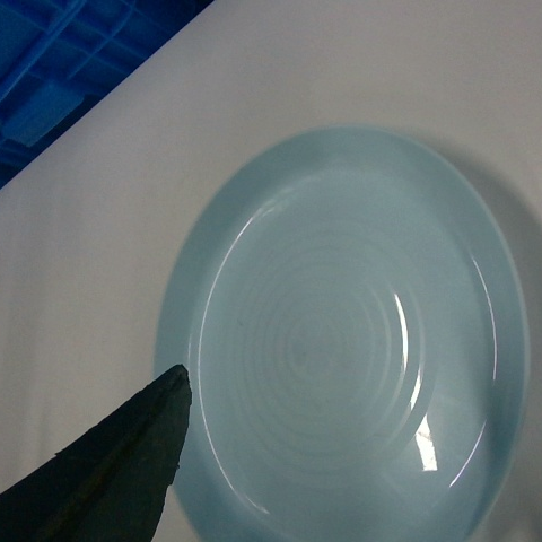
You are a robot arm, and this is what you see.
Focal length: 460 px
Query: how far the blue tray near x=41, y=73 from gripper fingers
[cm] Leave out the unit.
Result: 40.5
